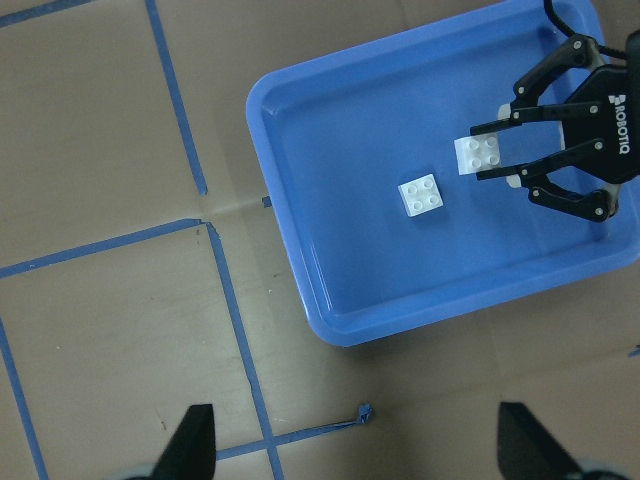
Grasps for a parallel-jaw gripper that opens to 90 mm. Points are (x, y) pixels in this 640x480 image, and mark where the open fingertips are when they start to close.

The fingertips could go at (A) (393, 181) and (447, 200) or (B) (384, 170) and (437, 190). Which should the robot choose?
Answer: A

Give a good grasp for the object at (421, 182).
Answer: [[392, 205], [444, 186]]

